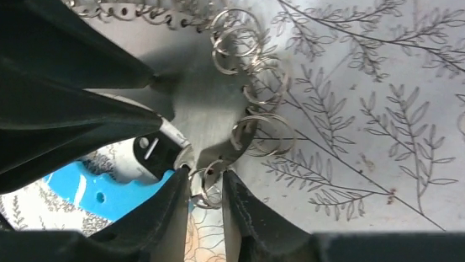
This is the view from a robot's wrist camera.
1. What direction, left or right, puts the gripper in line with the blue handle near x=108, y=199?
left
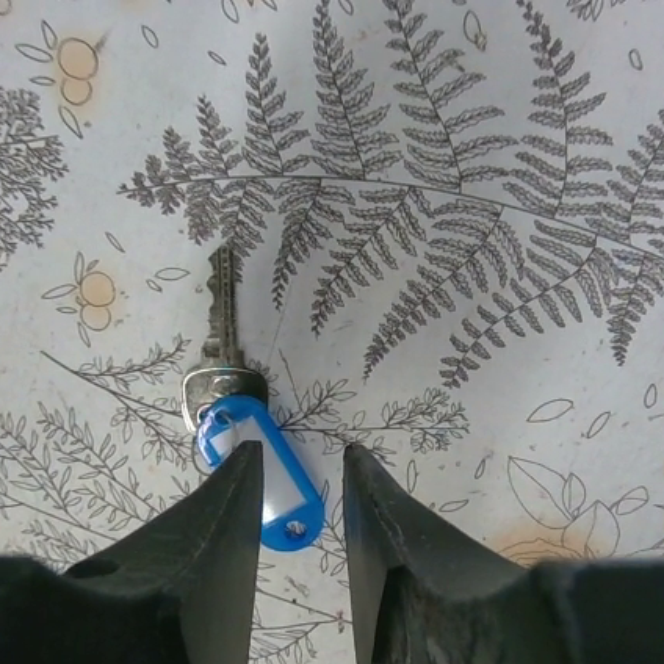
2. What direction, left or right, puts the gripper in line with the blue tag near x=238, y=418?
left
